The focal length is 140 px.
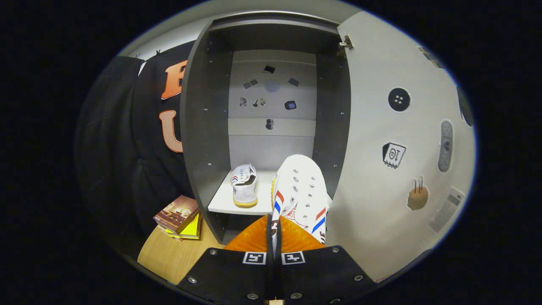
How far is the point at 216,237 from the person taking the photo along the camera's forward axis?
365mm

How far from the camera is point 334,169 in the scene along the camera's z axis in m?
0.364

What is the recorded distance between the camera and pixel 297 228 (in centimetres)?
10.9

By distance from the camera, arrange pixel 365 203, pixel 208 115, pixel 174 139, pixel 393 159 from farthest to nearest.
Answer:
pixel 174 139 → pixel 208 115 → pixel 365 203 → pixel 393 159

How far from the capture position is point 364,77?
176mm

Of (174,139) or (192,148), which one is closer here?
(192,148)

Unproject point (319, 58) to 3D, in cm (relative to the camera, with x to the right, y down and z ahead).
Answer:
(18.4, -47.1, 40.3)

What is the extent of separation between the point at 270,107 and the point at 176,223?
0.696 m

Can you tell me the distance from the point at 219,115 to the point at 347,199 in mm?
469

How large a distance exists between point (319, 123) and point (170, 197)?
1070mm

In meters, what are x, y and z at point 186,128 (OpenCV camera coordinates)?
(-0.182, -0.069, 0.241)

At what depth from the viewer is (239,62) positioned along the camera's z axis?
1.458 ft

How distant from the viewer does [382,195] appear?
0.546 feet

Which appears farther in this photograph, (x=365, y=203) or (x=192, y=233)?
(x=192, y=233)

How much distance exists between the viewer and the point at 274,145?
1.835 feet

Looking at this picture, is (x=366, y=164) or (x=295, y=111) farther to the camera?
(x=295, y=111)

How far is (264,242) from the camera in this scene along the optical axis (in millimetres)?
88

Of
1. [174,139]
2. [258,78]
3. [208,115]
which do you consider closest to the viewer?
[208,115]

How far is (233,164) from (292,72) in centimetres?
52.8

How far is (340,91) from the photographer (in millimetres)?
299

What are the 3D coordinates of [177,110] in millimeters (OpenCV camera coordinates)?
(-573, -322, 626)

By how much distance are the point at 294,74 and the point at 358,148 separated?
17.83 inches

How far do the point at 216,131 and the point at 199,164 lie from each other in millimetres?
150
